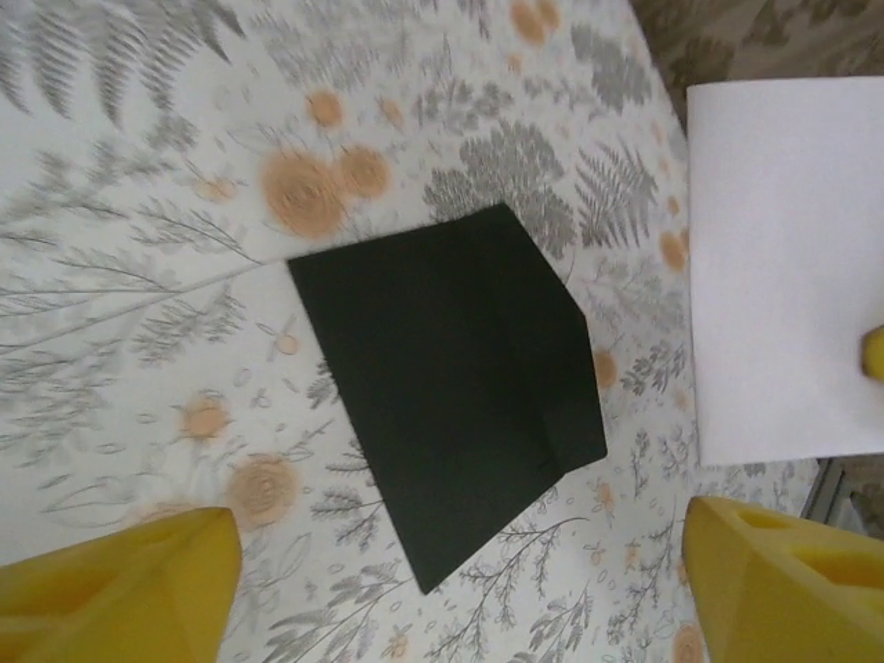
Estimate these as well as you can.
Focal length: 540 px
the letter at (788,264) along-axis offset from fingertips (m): 0.100
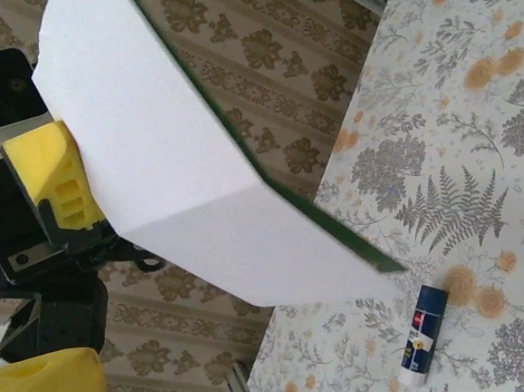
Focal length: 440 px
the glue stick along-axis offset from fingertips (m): 0.258
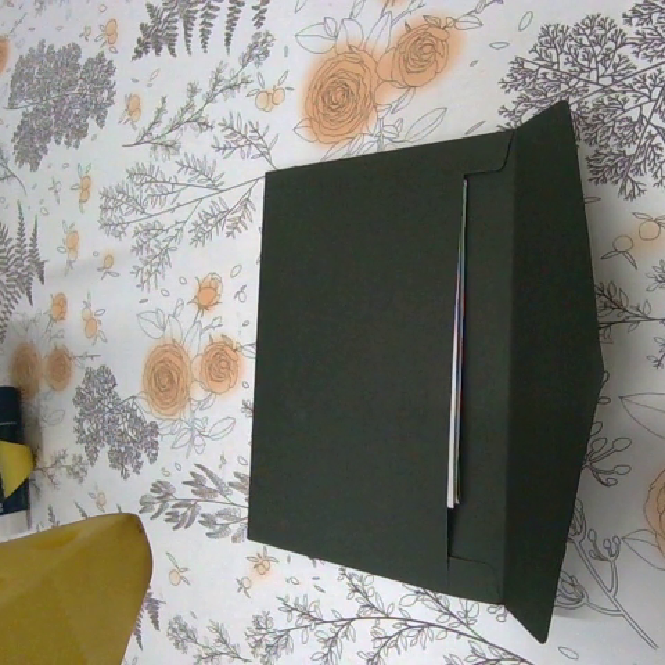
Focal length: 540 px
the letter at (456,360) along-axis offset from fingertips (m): 0.111
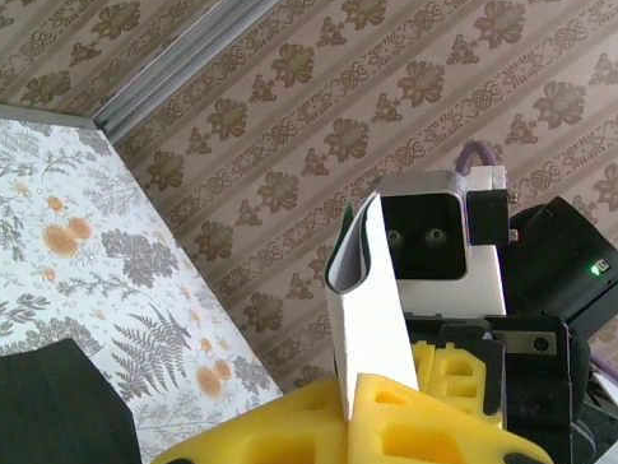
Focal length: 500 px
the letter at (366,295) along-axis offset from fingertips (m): 0.008
